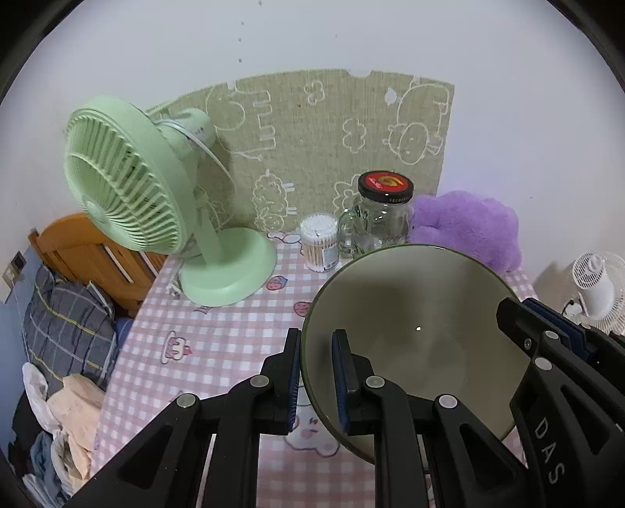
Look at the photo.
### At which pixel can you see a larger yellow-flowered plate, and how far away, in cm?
Not in this picture.

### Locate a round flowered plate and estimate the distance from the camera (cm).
Round flowered plate not found.

### Give a pixel on a green desk fan, and its distance along the optical axis in cm.
(129, 176), 14 centimeters

### Could you check which is nearer to the camera, the pink checked tablecloth near (219, 324) or pixel (175, 114)?
pixel (175, 114)

### Which has the larger depth value, pixel (182, 208) or the large olive-grey bowl near (410, 312)?
pixel (182, 208)

### Point to a purple plush, then give the depth in cm.
(468, 226), 31 centimeters

### Could you estimate how far pixel (374, 379) is from the camera? [cm] Round it. Number only.
8

### how far is pixel (322, 249) from pixel (386, 147) in real life
[cm] Round it. Number only.
19

